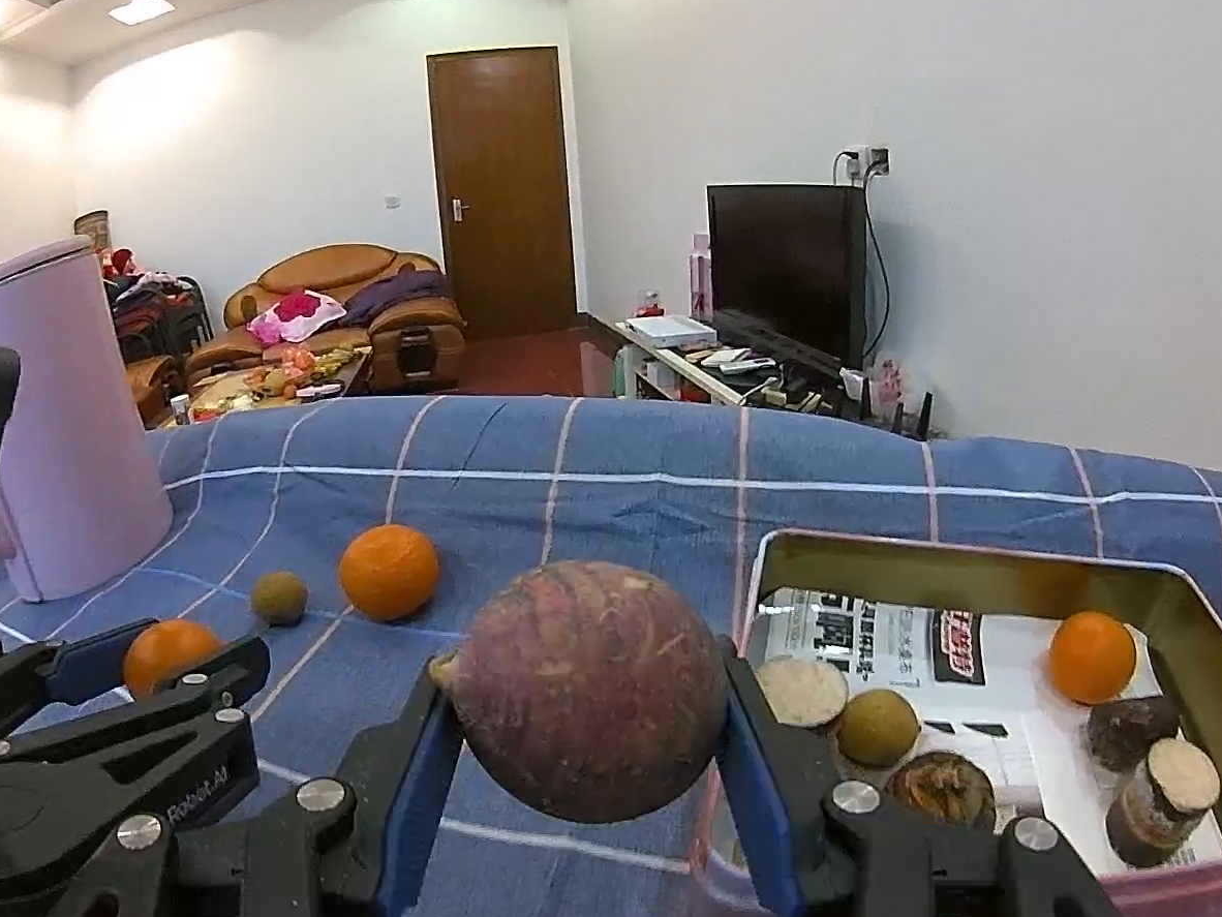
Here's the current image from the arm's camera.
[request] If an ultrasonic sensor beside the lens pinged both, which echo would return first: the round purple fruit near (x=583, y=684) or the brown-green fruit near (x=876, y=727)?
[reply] the round purple fruit
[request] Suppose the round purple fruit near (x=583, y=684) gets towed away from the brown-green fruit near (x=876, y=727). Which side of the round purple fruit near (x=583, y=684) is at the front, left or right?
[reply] left
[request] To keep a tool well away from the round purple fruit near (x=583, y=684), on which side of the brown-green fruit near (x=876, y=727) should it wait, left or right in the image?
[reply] right
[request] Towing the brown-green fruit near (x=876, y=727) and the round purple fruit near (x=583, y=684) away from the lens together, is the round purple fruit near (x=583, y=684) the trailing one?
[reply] yes
